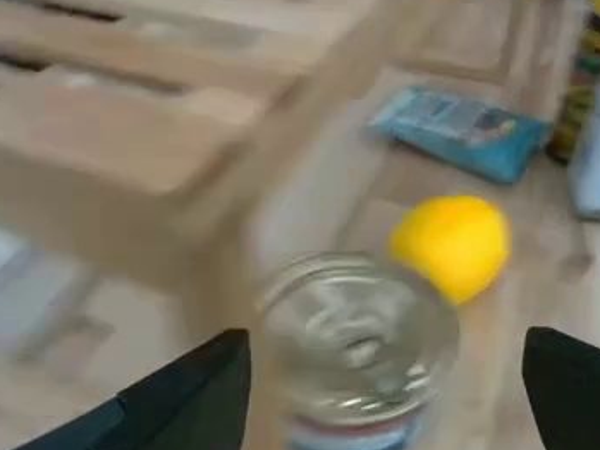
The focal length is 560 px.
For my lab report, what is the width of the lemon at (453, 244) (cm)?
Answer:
5.3
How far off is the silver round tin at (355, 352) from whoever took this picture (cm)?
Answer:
22.4
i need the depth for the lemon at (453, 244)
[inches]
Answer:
10.3
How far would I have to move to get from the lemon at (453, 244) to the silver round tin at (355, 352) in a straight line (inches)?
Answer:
3.0
